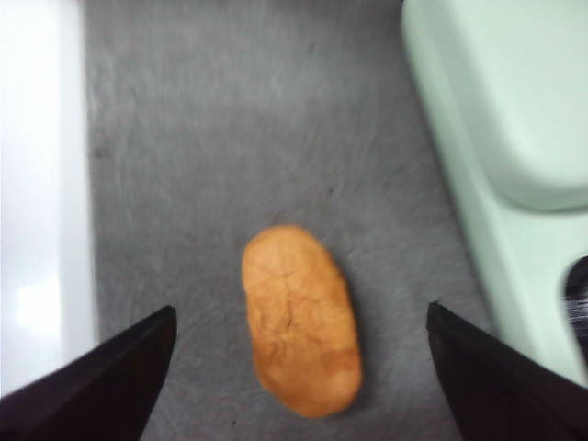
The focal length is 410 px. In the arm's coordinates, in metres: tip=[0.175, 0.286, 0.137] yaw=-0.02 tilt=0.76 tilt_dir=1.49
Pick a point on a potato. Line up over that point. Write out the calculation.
Potato: at (299, 341)
Spot straight below the gripper: (291, 342)
Gap right in the image ≈ 0.004 m
Gap up in the image ≈ 0.000 m
Image right, in the arm's axes = (cos(yaw), sin(yaw)) = (cos(-0.02), sin(-0.02)) = (1.000, -0.020)
Image up, in the arm's axes = (-sin(yaw), cos(yaw)) = (0.020, 1.000)
Move = gap right · image right + gap up · image up = 0.004 · (1.000, -0.020) + 0.000 · (0.020, 1.000) = (0.004, 0.000) m
Goal = tip + move = (0.175, 0.286) + (0.004, 0.000) = (0.179, 0.286) m
Distance to move = √(0.004² + 0.000²) = 0.004 m
Lined up already (within 0.02 m)? 0.004 < 0.02, so yes
